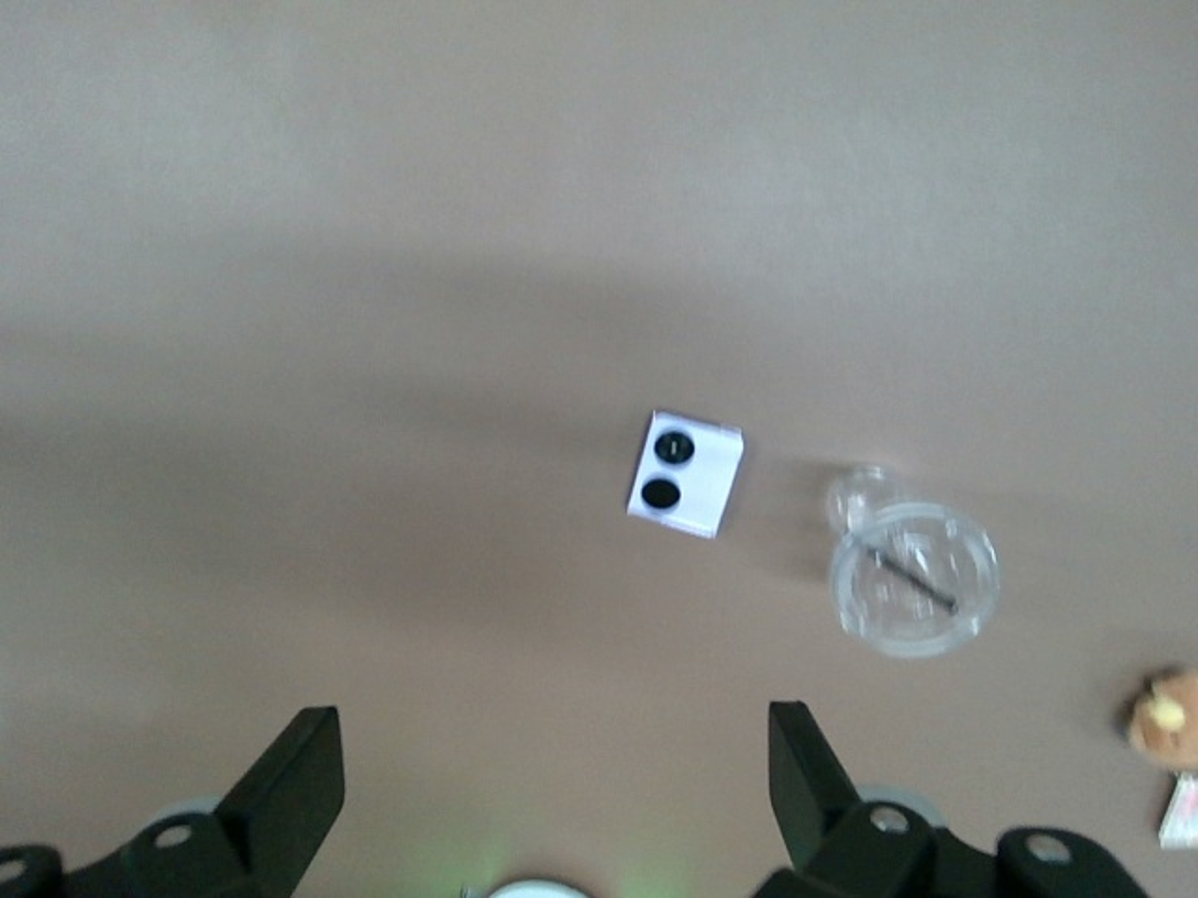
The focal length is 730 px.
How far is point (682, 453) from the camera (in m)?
0.57
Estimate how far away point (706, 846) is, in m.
0.68
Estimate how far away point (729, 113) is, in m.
0.51
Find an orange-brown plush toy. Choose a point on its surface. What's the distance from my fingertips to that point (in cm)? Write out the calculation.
Where the fingertips would meet: at (555, 715), depth ≈ 16.4 cm
Orange-brown plush toy: at (1163, 728), depth ≈ 55.3 cm
Forward = object depth - fingertip depth = 55.3 - 16.4 = 38.9 cm
Right of the fingertips ≈ 44.2 cm
Down from the fingertips ≈ 15.4 cm
Total distance = sqrt(forward^2 + right^2 + down^2) = sqrt(38.9^2 + 44.2^2 + 15.4^2) = 60.9 cm
